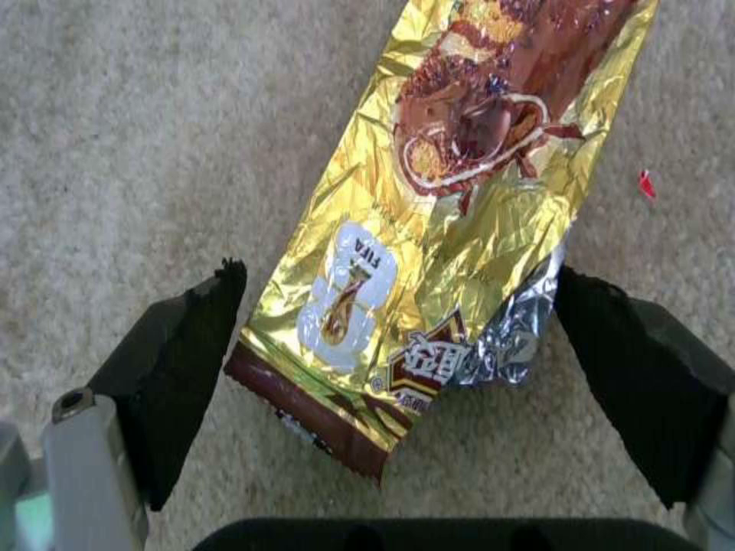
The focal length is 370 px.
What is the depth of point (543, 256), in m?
0.105
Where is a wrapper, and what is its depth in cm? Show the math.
Position in the image: (409, 288)
Endpoints: (336, 150), (559, 262)
Span in the image = sqrt((559 - 336)^2 + (262 - 150)^2) = 250 px
Actual span: about 6.9 cm
Distance from the camera = focal length * actual span / span in the image = 370 * 6.9 / 250 = 10.2 cm
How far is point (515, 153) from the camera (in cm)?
11.3
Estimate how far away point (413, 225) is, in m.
0.110
